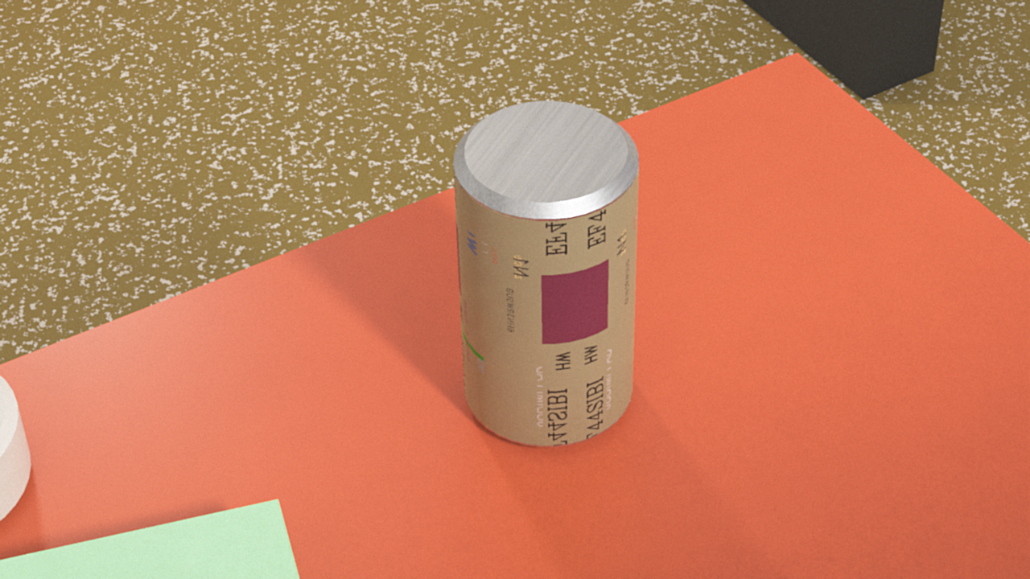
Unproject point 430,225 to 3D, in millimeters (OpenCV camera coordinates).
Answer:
(-37, -28, 892)

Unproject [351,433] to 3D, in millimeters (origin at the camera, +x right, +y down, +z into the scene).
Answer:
(-63, 56, 801)

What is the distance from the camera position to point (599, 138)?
0.738 meters

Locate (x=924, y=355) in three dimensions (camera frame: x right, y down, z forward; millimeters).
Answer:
(164, 26, 828)

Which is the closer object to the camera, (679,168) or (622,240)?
(622,240)

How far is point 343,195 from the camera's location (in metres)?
2.152

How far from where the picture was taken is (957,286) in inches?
33.75

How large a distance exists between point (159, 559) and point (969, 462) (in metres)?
0.304

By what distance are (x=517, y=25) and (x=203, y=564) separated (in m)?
1.718

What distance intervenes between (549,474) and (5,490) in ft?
0.662

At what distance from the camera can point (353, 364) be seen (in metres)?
0.830

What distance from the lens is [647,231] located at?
887 mm

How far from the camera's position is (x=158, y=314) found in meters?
0.853

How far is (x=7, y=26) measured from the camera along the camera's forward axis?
7.841 ft

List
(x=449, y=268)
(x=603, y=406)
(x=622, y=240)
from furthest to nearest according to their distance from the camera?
(x=449, y=268)
(x=603, y=406)
(x=622, y=240)

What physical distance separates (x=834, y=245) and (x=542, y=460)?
6.88 inches

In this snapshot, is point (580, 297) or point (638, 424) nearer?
point (580, 297)

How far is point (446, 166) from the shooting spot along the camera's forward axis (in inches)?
86.05

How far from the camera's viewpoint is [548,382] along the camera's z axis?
30.12 inches

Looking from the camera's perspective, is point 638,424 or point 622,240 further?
point 638,424

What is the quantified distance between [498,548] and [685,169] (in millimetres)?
233

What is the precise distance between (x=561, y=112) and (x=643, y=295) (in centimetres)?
13.1

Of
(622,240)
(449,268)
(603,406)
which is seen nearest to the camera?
(622,240)
